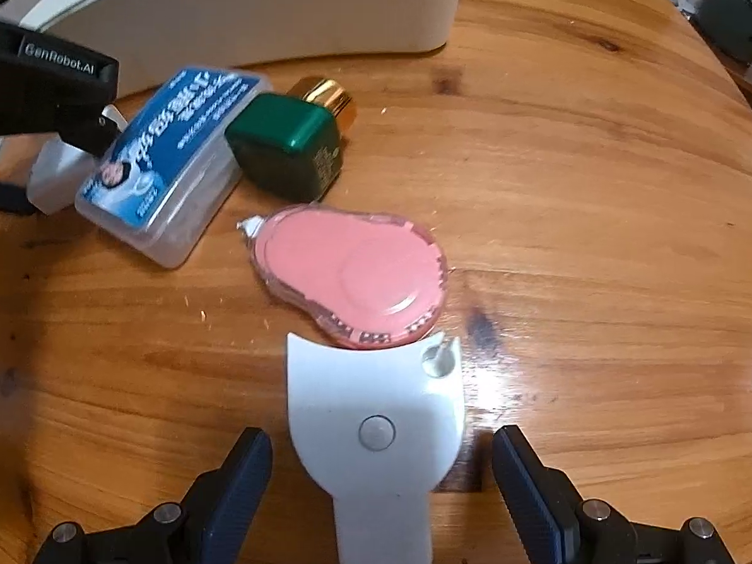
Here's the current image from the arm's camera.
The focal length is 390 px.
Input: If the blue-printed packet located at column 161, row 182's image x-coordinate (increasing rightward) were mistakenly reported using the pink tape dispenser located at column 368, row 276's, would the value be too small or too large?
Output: Too large
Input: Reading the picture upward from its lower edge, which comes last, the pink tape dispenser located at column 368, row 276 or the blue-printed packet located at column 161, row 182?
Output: The blue-printed packet
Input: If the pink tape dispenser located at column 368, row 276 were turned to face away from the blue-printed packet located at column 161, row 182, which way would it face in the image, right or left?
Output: Right
